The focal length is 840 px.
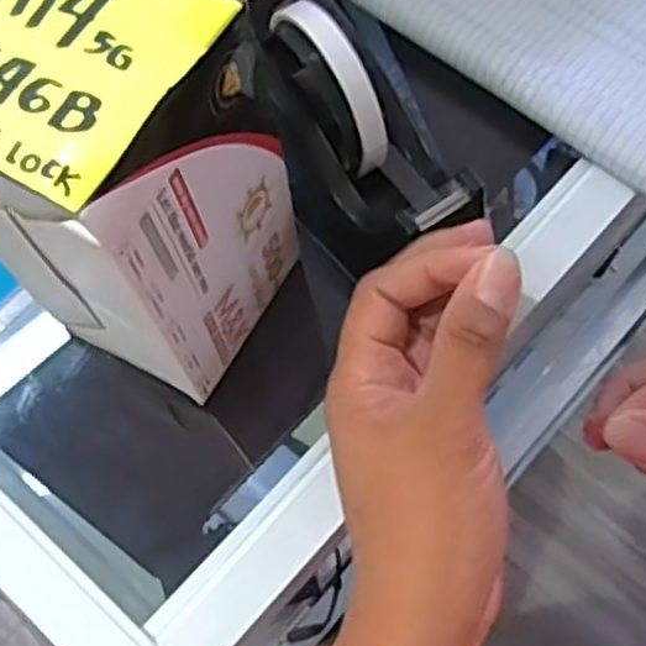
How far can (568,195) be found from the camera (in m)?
0.450

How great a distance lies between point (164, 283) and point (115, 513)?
32.0 cm

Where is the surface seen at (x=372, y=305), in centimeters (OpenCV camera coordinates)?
(1.9, -0.6, 31.1)

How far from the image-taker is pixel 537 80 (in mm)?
450

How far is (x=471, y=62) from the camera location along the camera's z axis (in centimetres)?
46.4

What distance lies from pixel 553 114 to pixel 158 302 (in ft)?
0.809

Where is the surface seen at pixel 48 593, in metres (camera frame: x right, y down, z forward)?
(-0.126, 0.125, 0.386)

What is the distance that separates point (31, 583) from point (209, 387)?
0.122 meters

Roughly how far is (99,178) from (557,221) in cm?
26.8

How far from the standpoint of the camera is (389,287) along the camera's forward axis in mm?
311

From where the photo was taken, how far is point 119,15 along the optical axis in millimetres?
288

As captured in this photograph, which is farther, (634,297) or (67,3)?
(634,297)

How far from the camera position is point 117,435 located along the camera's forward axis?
0.594 m

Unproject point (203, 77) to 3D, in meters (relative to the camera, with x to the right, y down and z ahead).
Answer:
(-0.039, -0.081, 0.287)

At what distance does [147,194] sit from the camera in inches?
11.19

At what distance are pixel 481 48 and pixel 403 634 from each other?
1.052 ft

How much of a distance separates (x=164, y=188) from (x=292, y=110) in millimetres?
122

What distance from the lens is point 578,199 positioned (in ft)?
1.479

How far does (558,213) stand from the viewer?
17.63 inches
